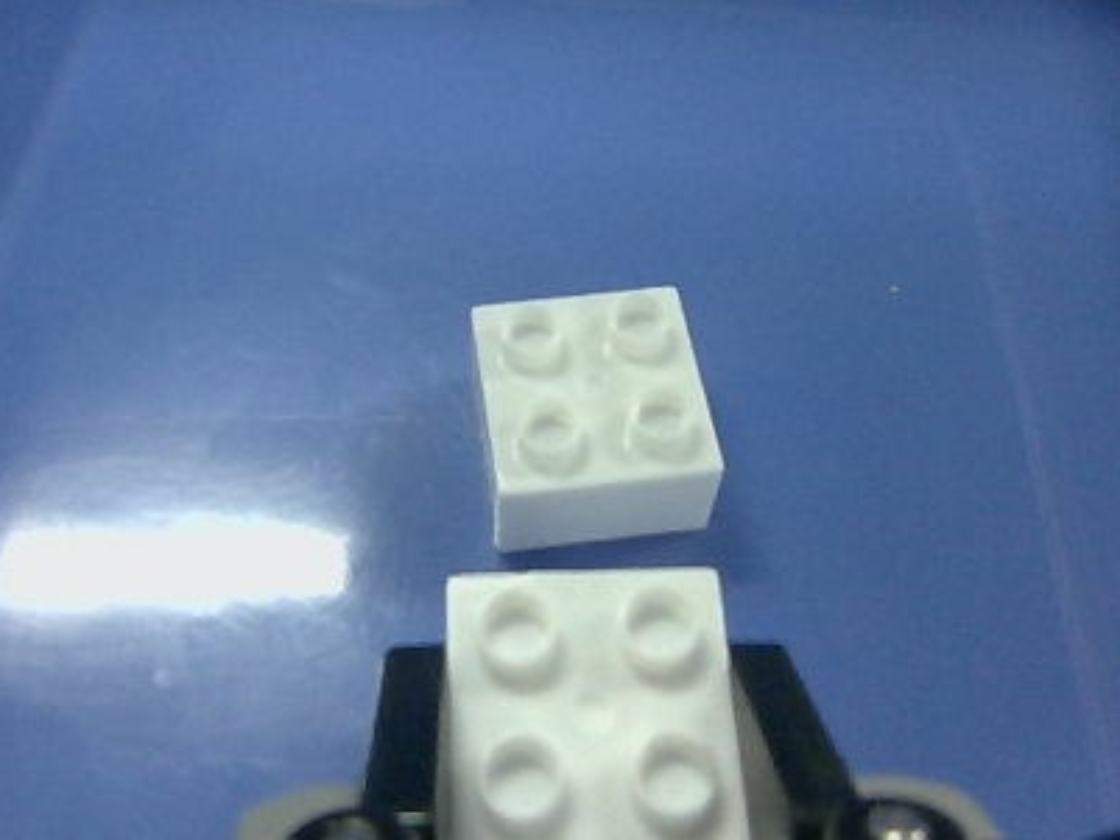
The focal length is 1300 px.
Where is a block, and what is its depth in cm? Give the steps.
Location: (590, 782)
Opposite edges: (443, 738), (734, 730)
Apparent span = √((734 - 443)² + (738 - 730)²) = 291 px
Physical span ≈ 3.2 cm
Depth = focal length · physical span / apparent span = 1300 · 3.2 / 291 = 14.3 cm
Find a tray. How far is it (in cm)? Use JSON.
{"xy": [40, 456], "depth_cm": 20.4}
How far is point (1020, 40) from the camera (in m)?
0.261
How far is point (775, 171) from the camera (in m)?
0.240
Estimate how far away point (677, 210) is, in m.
0.235
